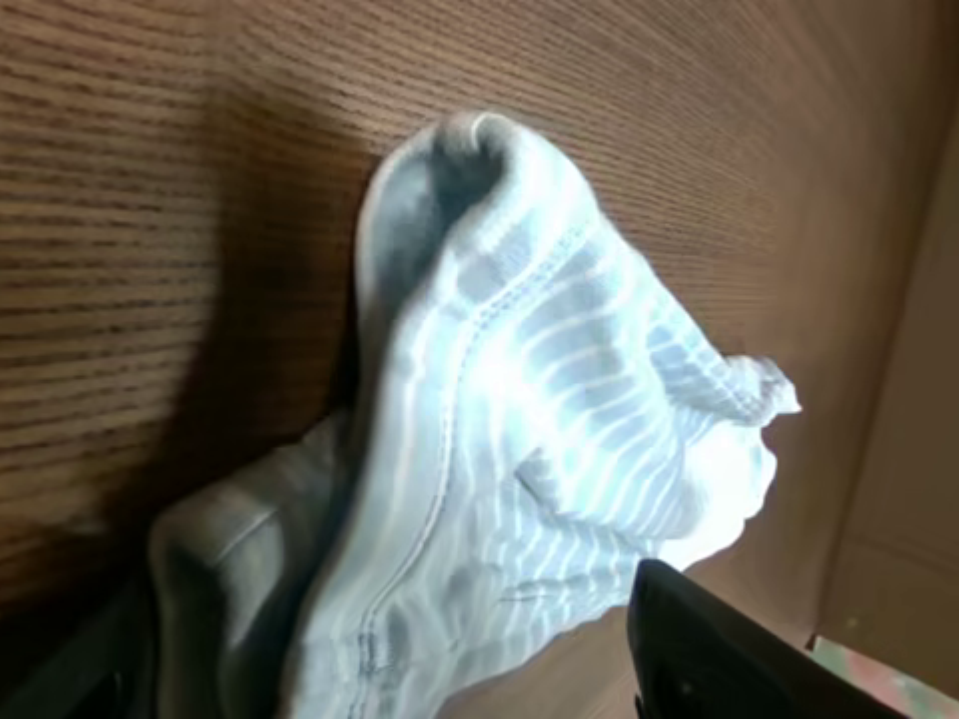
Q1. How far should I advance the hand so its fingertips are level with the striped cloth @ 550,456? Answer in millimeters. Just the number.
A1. 42

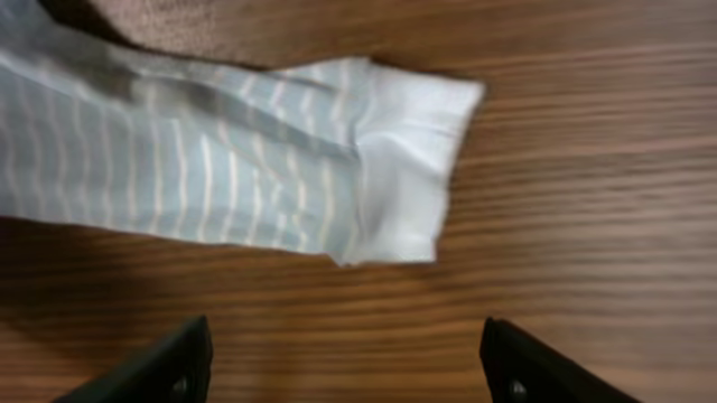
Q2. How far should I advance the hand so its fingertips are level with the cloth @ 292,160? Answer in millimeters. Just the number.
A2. 53

